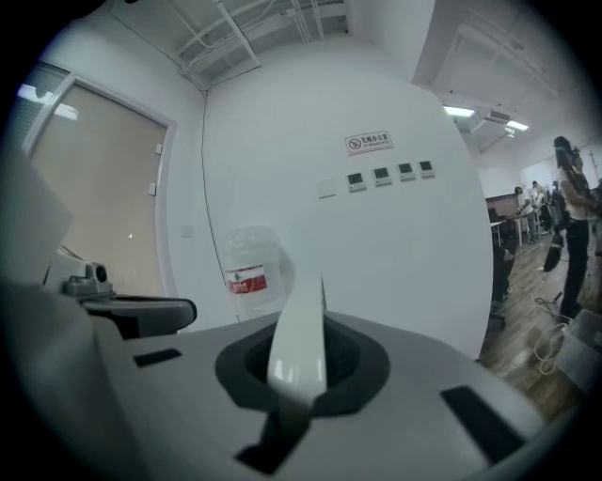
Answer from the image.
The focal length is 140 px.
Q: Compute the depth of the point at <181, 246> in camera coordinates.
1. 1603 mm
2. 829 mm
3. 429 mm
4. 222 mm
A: 2
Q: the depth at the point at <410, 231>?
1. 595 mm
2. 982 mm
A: 1
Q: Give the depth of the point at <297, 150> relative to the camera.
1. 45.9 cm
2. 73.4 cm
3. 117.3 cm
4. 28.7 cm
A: 2
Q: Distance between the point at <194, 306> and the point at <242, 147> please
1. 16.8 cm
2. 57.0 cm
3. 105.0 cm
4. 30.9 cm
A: 3
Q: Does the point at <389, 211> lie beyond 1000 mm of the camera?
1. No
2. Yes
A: 1
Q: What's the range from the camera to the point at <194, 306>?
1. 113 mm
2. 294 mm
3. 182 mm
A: 1
